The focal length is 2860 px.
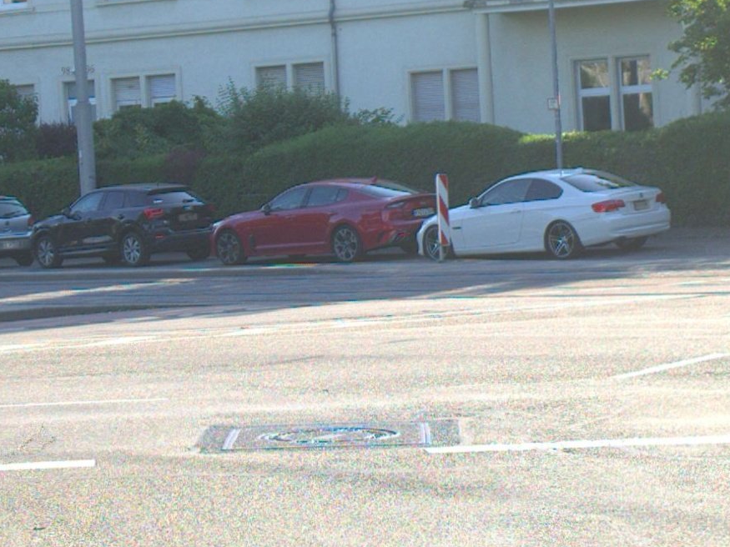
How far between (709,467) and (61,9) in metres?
64.5

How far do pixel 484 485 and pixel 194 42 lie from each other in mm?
62397

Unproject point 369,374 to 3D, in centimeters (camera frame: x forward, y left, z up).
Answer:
(1794, -3, -63)

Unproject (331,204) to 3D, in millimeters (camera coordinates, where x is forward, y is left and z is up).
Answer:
(49692, 584, 1188)

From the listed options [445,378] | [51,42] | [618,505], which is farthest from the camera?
[51,42]

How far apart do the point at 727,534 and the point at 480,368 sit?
7317mm

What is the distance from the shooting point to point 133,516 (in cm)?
1146

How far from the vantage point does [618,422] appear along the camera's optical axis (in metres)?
14.6

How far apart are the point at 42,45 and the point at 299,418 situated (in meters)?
62.0

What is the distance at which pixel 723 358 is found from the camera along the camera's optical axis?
17.6 meters

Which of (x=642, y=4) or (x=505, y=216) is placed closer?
(x=505, y=216)

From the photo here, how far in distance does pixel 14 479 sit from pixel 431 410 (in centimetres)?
317

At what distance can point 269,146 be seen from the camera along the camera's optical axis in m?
56.1

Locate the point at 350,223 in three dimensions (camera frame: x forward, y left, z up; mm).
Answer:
(49105, 240, 858)

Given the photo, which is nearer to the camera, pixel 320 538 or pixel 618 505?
pixel 320 538

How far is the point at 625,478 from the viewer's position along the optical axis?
12.3 meters

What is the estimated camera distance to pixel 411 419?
1500 centimetres

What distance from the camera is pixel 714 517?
11.1m

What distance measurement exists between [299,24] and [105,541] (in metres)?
62.0

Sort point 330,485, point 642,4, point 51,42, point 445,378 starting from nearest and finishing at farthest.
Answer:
1. point 330,485
2. point 445,378
3. point 642,4
4. point 51,42

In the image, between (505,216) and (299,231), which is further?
(299,231)

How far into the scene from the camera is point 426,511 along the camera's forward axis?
11624mm

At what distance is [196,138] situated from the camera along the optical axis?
5881 centimetres
